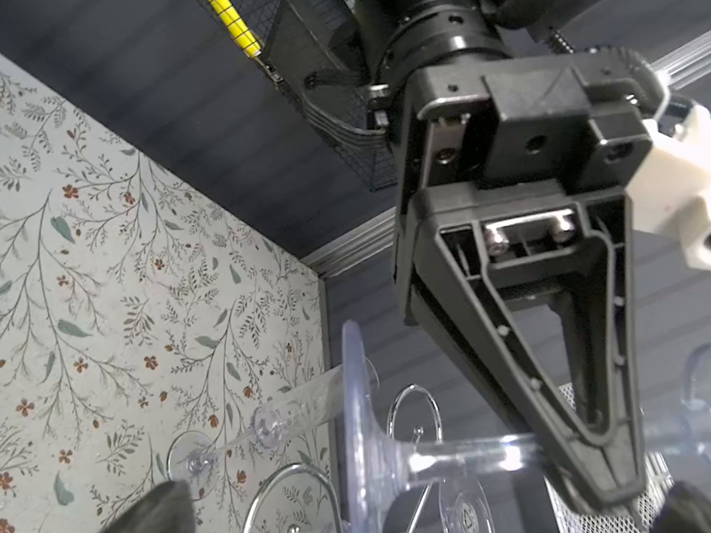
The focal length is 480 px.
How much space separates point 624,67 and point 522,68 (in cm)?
3.4

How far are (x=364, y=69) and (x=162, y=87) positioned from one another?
0.602 m

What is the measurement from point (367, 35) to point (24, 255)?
488 millimetres

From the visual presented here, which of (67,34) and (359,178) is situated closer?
(67,34)

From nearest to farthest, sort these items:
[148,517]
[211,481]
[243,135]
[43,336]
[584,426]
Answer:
[148,517] → [584,426] → [43,336] → [211,481] → [243,135]

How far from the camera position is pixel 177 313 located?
67.2 centimetres

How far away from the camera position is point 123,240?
64.8 cm

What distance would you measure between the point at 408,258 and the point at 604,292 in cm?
5.9

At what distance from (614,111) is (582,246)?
0.037m

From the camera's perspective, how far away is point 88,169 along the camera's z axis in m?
0.644

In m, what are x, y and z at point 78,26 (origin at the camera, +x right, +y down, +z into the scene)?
(-0.339, -0.285, 0.645)

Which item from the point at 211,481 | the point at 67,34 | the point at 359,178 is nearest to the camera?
the point at 211,481

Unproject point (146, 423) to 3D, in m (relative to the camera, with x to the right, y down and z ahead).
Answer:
(-0.221, 0.158, 0.577)

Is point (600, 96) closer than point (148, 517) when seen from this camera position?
No

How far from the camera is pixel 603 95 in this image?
4.93 inches

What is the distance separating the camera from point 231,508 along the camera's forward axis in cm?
62.1

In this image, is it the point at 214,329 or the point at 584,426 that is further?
the point at 214,329

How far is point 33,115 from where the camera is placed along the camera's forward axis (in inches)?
24.15

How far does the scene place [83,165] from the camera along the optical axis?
642 millimetres

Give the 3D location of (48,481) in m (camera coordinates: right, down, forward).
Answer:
(-0.262, 0.176, 0.481)

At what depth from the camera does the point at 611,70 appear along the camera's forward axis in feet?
0.413

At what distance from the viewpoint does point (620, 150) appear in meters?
0.125

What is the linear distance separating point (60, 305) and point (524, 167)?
54.7cm
